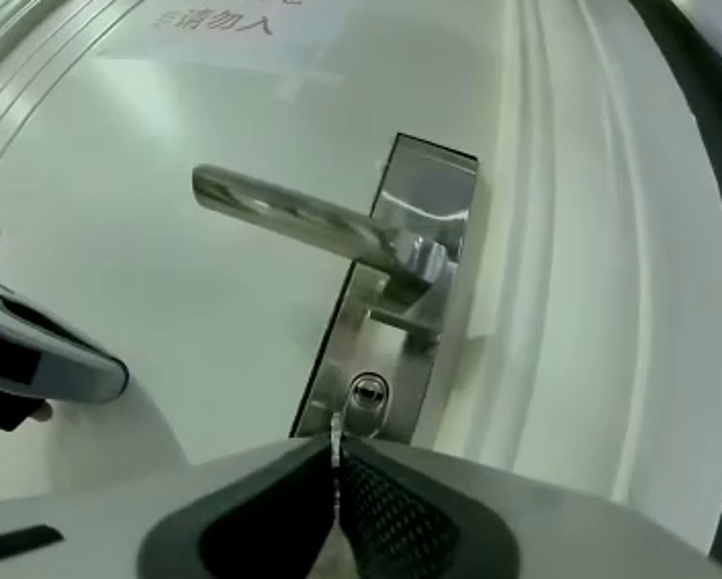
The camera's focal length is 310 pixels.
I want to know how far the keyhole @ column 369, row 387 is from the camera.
171 mm
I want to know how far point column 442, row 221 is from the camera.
213 mm
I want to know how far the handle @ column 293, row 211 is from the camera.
137 mm
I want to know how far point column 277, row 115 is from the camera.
237 mm
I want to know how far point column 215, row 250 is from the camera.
200 mm
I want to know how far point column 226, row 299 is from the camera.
191 mm
